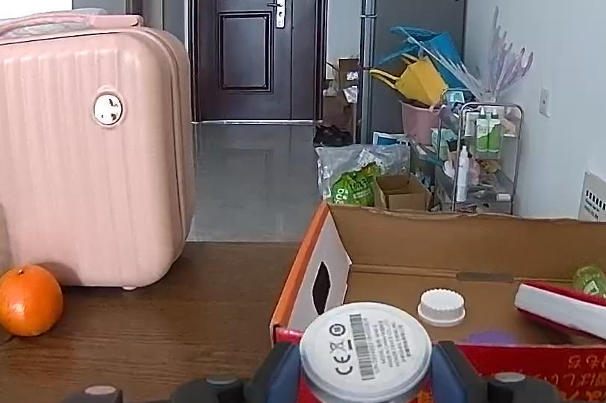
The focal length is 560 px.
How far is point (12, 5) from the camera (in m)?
2.19
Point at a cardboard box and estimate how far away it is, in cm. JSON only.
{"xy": [356, 254], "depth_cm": 54.7}
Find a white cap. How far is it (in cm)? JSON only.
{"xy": [443, 308], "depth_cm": 46.0}
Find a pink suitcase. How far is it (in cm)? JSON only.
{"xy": [73, 106], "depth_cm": 40.7}
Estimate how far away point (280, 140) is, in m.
4.18
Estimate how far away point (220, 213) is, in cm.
279.4
